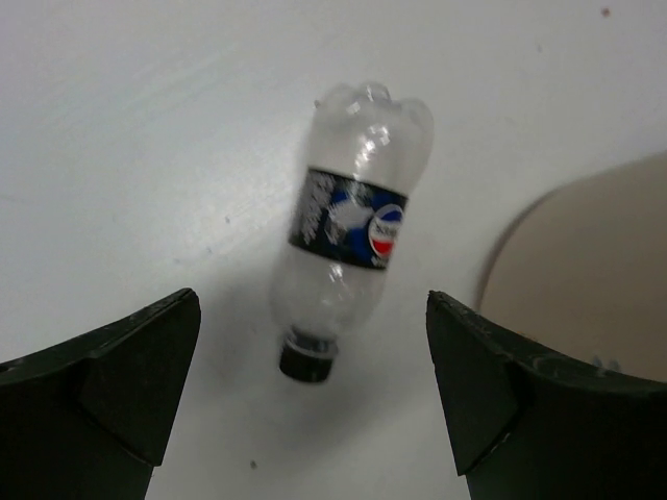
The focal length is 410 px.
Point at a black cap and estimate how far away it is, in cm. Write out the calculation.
Location: (306, 369)
Edges: (280, 358), (329, 374)
Span in the image = √((329 − 280)² + (374 − 358)²) = 52 px
Real span ≈ 2.8 cm
Distance from the camera = focal length × real span ÷ span in the image = 410 × 2.8 ÷ 52 = 22.1 cm
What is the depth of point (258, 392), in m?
0.245
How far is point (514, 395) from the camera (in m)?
0.078
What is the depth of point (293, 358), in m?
0.220
